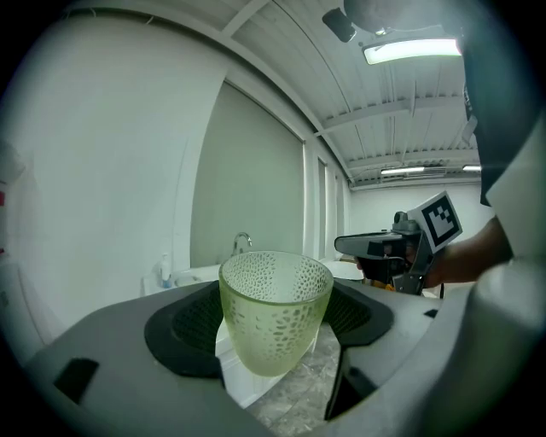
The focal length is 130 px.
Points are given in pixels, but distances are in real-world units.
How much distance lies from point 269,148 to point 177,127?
98.7 cm

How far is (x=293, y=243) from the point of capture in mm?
1628

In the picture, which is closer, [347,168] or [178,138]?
[178,138]

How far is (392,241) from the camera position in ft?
0.461

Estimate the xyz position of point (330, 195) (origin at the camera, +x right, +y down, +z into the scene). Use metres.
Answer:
(1.223, -0.487, 2.645)

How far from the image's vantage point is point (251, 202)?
3.732ft

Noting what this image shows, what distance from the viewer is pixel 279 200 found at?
4.732 ft

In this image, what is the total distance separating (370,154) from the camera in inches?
103.79

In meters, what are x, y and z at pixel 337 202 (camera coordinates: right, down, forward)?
(1.662, -0.388, 3.183)

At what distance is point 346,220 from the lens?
3530 mm

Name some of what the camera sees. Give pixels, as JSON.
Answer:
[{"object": "pale green frosted cup", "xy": [275, 310]}]

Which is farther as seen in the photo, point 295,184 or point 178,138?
point 295,184

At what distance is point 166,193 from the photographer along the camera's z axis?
53.8cm

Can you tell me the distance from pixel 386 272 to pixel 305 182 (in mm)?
1892

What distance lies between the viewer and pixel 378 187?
3.651 meters

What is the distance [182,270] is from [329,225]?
8.355 ft

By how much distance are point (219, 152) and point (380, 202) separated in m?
4.864

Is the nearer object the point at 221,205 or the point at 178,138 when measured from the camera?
the point at 178,138
